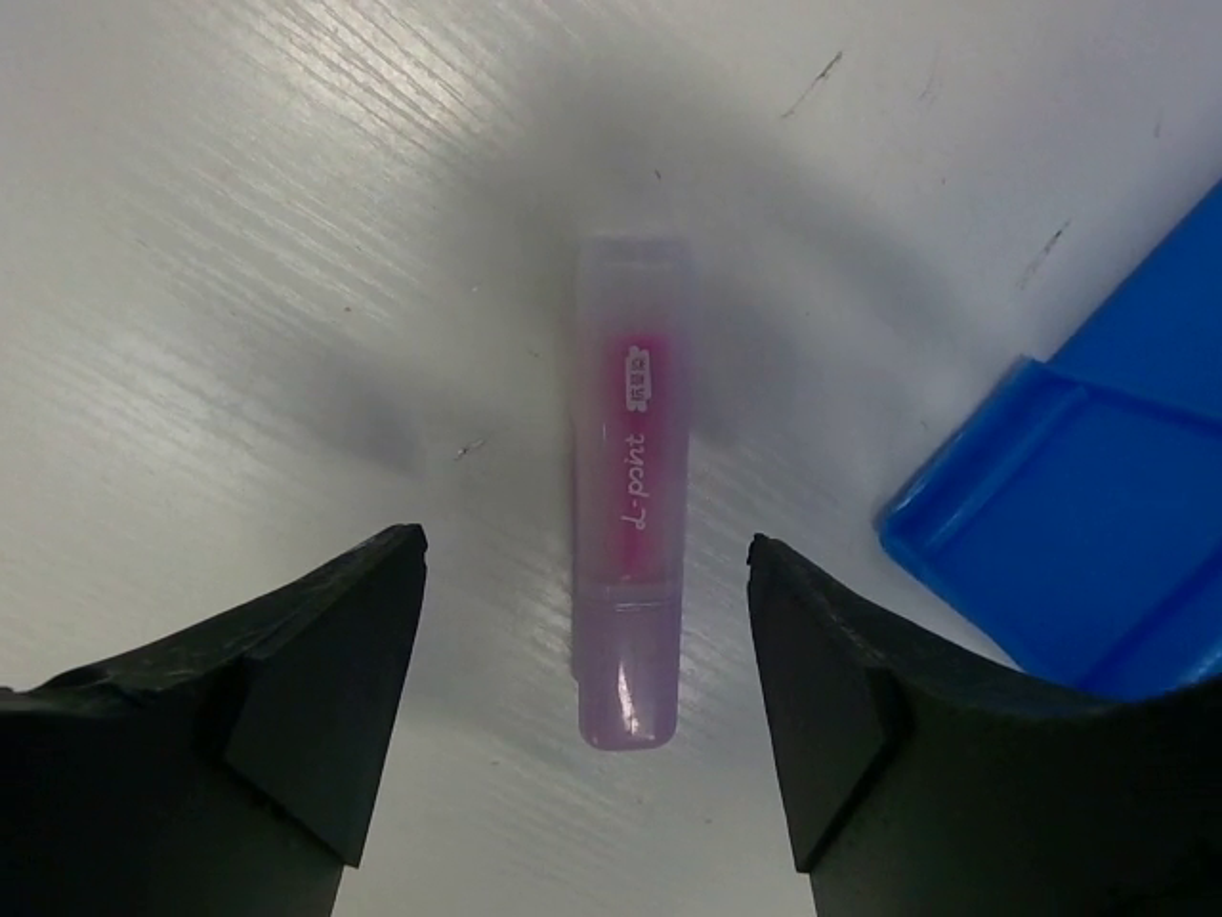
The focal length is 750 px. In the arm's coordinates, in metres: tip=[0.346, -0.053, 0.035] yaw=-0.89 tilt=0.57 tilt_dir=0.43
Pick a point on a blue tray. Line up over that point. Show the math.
Blue tray: at (1062, 520)
Spot straight below the gripper: (571, 516)
Error right in the picture ≈ 0.097 m
Error up in the picture ≈ 0.005 m
Picture right, in the arm's axes = (cos(yaw), sin(yaw)) = (cos(-0.89), sin(-0.89)) = (0.629, -0.777)
Picture up, in the arm's axes = (-sin(yaw), cos(yaw)) = (0.777, 0.629)
Move = error right × picture right + error up × picture up = 0.097 × (0.629, -0.777) + 0.005 × (0.777, 0.629) = (0.065, -0.072) m
New position = tip + move = (0.346, -0.053) + (0.065, -0.072) = (0.411, -0.125) m
Distance to move = √(0.065² + (-0.072)²) = 0.097 m
Lined up before moving (within 0.02 m)? 0.097 ≥ 0.02, so no
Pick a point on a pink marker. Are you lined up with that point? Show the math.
Pink marker: at (634, 281)
Spot straight below the gripper: (571, 516)
Error right in the picture ≈ 0.013 m
Error up in the picture ≈ 0.050 m
Picture right, in the arm's axes = (cos(yaw), sin(yaw)) = (cos(-0.89), sin(-0.89)) = (0.629, -0.777)
Picture up, in the arm's axes = (-sin(yaw), cos(yaw)) = (0.777, 0.629)
Move = error right × picture right + error up × picture up = 0.013 × (0.629, -0.777) + 0.050 × (0.777, 0.629) = (0.047, 0.021) m
New position = tip + move = (0.346, -0.053) + (0.047, 0.021) = (0.393, -0.032) m
Distance to move = √(0.047² + 0.021²) = 0.051 m
Lined up (within 0.02 m)? 0.051 ≥ 0.02, so no
